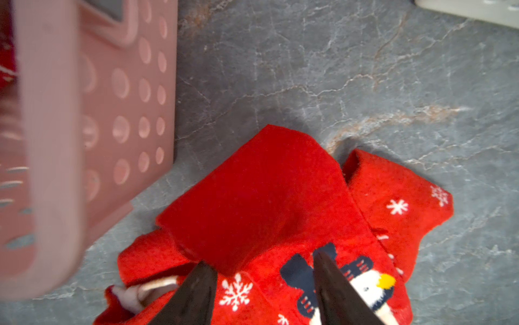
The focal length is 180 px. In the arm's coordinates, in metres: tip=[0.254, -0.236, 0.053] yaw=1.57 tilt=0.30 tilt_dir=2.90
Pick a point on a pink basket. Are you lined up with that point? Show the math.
Pink basket: at (96, 65)
Going straight down, the gripper lands at: (257, 222)
Offset right in the picture: about -0.050 m
Offset up in the picture: about 0.082 m
Picture right, in the arm's axes = (cos(yaw), sin(yaw)) = (cos(1.57), sin(1.57)) = (0.001, 1.000)
Picture up, in the arm's axes = (-sin(yaw), cos(yaw)) = (-1.000, 0.001)
Move = offset right * picture right + offset up * picture up = -0.050 * (0.001, 1.000) + 0.082 * (-1.000, 0.001) = (-0.082, -0.050) m
Goal = tip + move = (0.254, -0.236) + (-0.082, -0.050) = (0.172, -0.286) m
Length of the move = sqrt((-0.082)^2 + (-0.050)^2) = 0.096 m
Lined up (within 0.02 m)? 0.096 >= 0.02, so no
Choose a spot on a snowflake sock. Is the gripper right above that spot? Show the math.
Snowflake sock: at (404, 205)
Going straight down, the gripper lands at: (257, 222)
Offset right in the picture: about 0.093 m
Offset up in the picture: about 0.019 m
Picture right, in the arm's axes = (cos(yaw), sin(yaw)) = (cos(1.57), sin(1.57)) = (0.001, 1.000)
Picture up, in the arm's axes = (-sin(yaw), cos(yaw)) = (-1.000, 0.001)
Move = offset right * picture right + offset up * picture up = 0.093 * (0.001, 1.000) + 0.019 * (-1.000, 0.001) = (-0.019, 0.093) m
Goal = tip + move = (0.254, -0.236) + (-0.019, 0.093) = (0.235, -0.143) m
Length of the move = sqrt((-0.019)^2 + 0.093^2) = 0.095 m
Lined up (within 0.02 m)? 0.095 >= 0.02, so no
